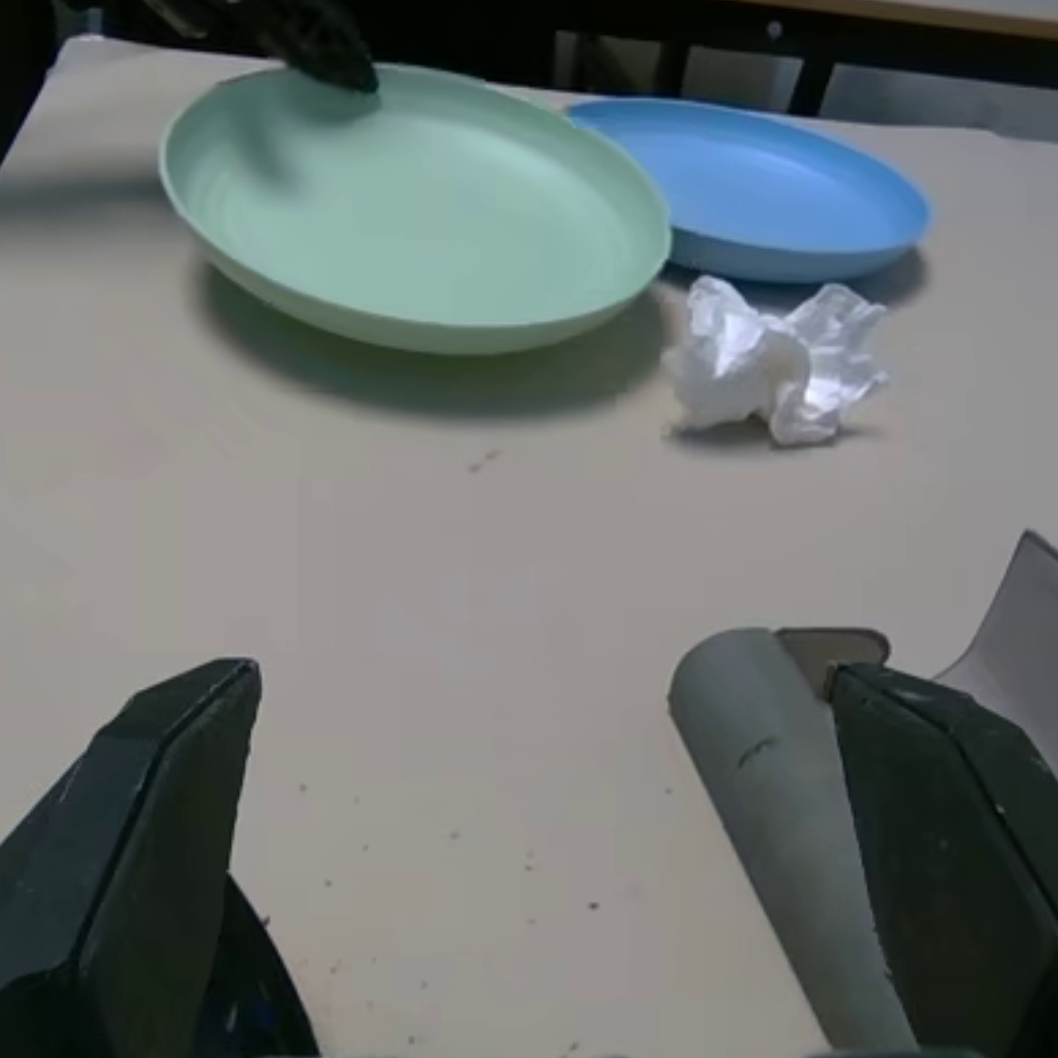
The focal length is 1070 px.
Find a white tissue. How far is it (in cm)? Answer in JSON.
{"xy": [797, 369], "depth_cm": 34.4}
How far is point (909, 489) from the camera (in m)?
0.347
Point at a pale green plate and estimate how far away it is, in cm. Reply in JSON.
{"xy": [437, 214], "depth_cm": 43.3}
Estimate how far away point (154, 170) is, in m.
0.451
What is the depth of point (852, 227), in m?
0.499
